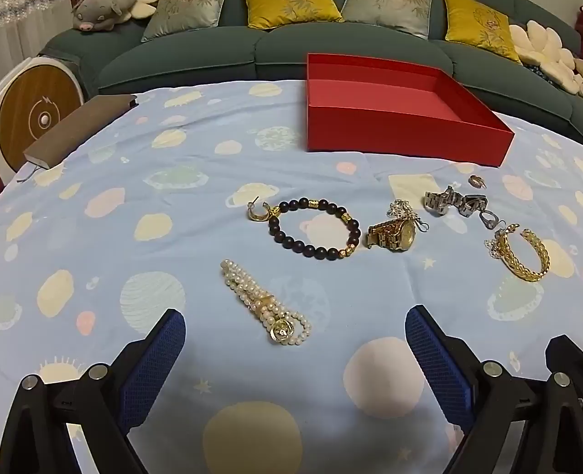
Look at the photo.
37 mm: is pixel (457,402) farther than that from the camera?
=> Yes.
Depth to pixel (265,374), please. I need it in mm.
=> That's 140 mm.
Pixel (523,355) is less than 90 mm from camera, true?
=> No.
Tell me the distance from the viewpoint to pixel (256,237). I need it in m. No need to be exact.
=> Close to 0.20 m.
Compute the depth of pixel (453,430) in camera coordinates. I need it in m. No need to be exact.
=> About 0.11 m from the camera.
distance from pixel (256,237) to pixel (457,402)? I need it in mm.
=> I'd say 166 mm.
